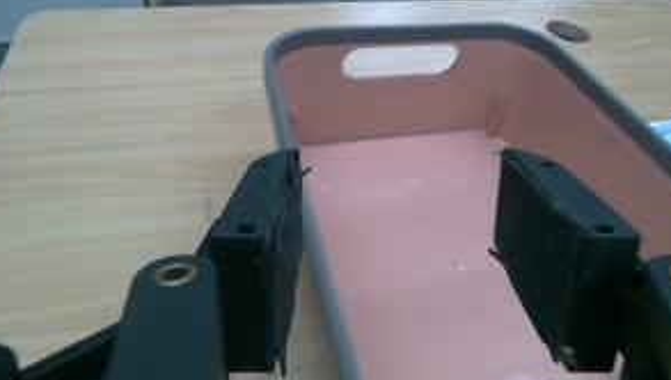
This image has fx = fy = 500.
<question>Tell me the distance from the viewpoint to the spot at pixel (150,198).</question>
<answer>About 31.5 centimeters.</answer>
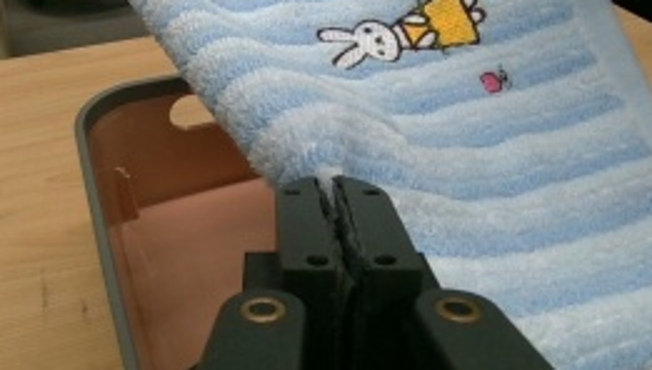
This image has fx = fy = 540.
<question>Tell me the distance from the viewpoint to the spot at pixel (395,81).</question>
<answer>About 18.3 centimeters.</answer>
